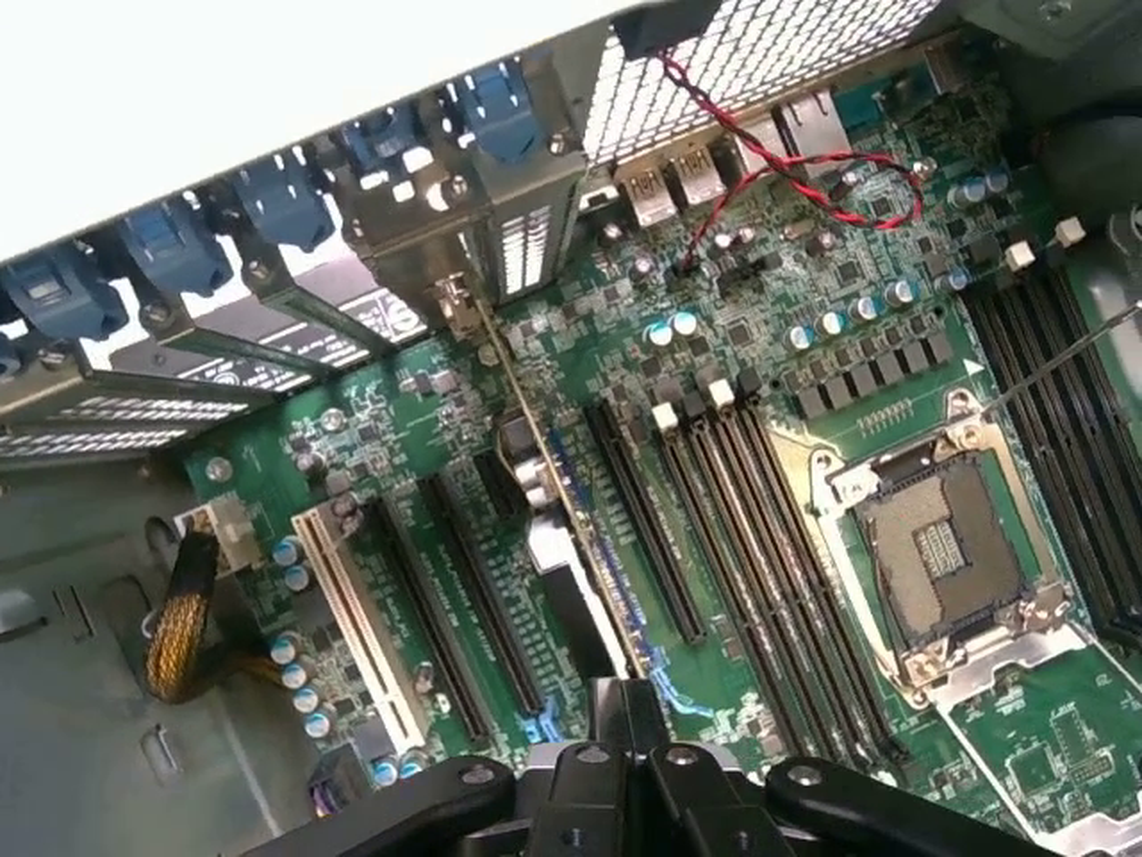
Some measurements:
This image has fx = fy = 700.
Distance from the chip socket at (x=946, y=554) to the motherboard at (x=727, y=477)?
Estimated: 0.087 m.
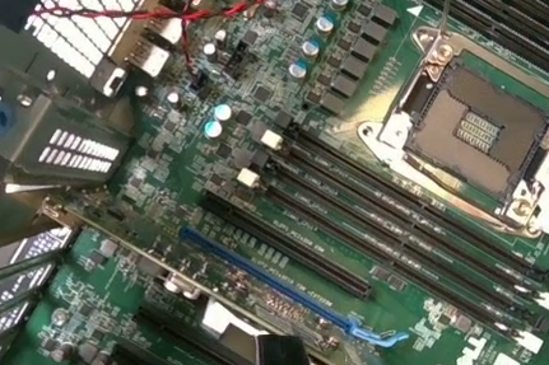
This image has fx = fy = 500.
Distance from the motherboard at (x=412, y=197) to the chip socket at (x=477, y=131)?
Estimated: 0.047 m.
